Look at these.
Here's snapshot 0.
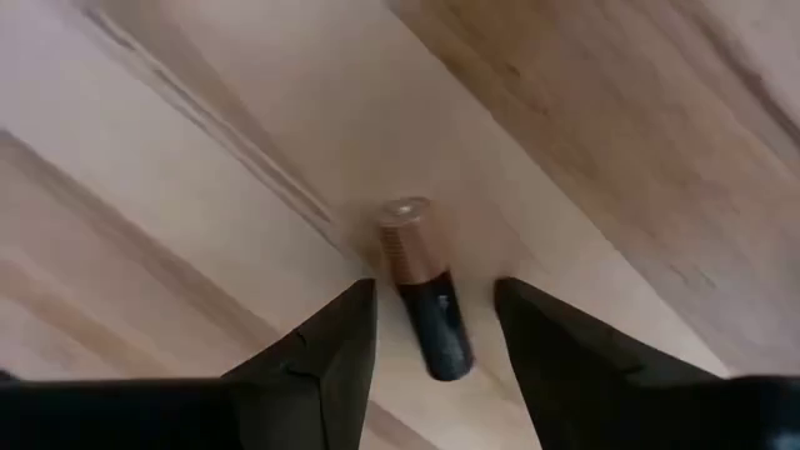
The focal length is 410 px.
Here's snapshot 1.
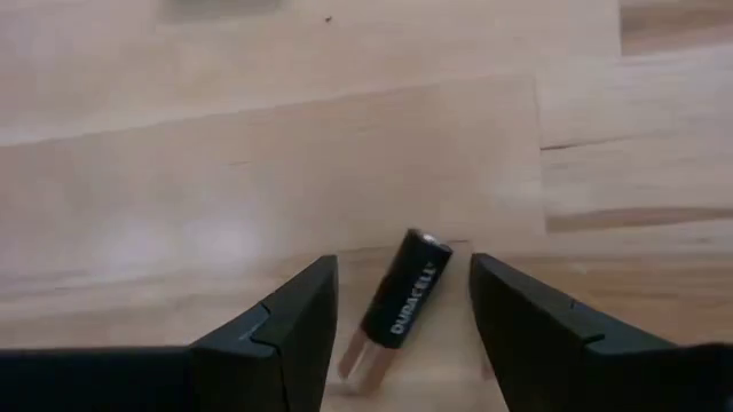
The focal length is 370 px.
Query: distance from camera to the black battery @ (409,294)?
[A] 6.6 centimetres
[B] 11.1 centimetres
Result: B
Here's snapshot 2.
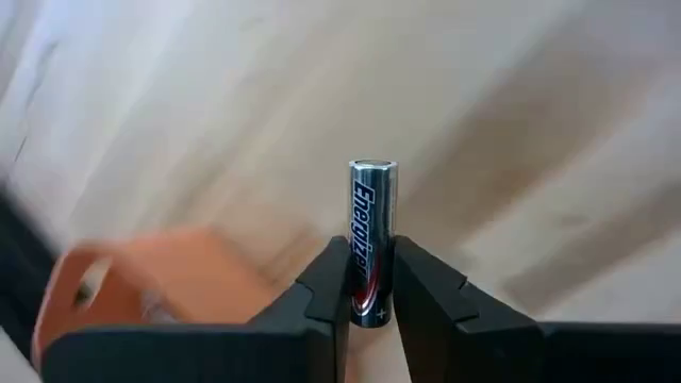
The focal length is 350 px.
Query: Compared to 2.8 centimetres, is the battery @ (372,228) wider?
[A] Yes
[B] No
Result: B
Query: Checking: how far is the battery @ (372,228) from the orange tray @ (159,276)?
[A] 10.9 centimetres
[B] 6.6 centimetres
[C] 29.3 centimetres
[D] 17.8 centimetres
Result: A
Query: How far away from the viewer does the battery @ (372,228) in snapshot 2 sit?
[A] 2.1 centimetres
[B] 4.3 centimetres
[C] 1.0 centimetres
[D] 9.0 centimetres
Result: D
